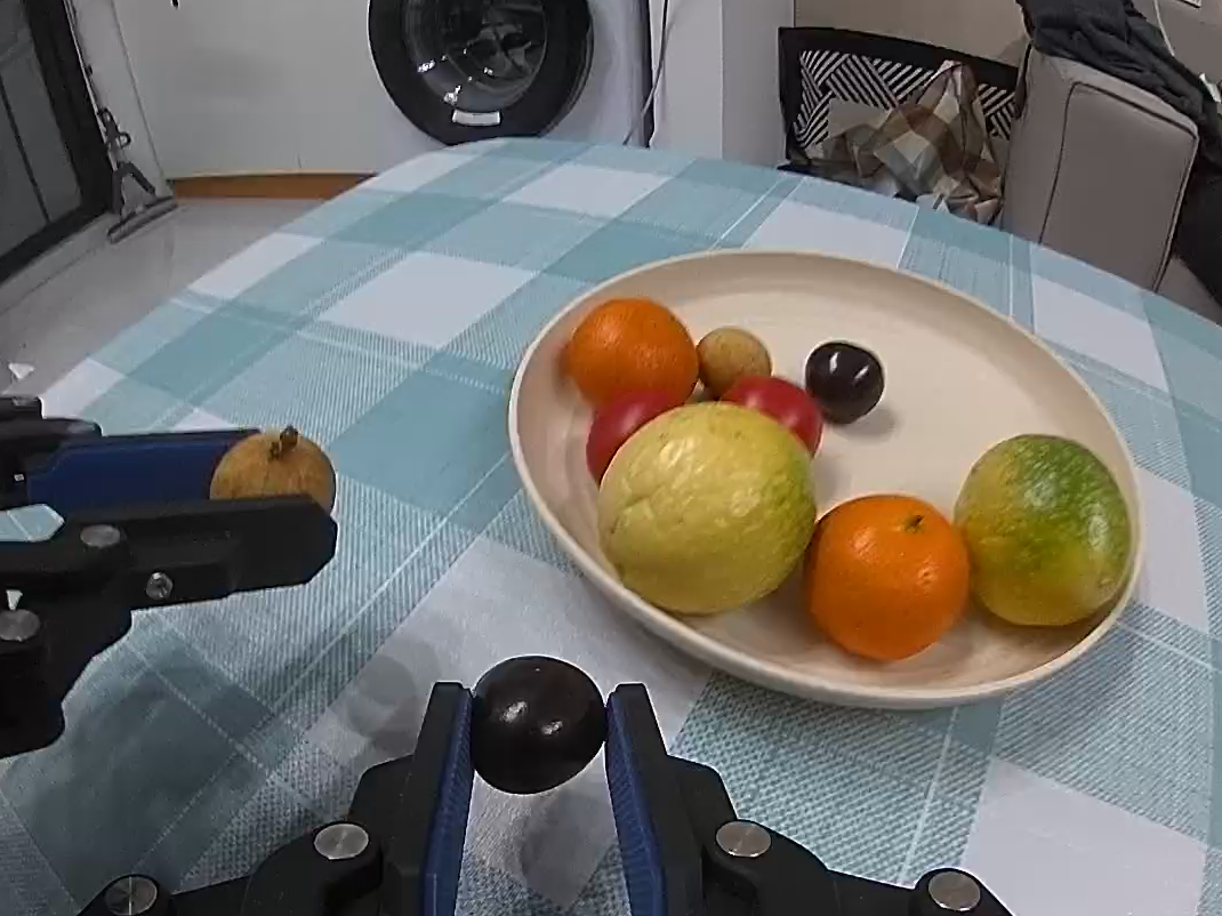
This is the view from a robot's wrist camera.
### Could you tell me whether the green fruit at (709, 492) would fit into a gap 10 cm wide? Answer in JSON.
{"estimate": true}

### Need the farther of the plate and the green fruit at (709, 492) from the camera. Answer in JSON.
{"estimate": "plate"}

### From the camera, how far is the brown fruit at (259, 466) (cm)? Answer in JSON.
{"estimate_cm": 14}

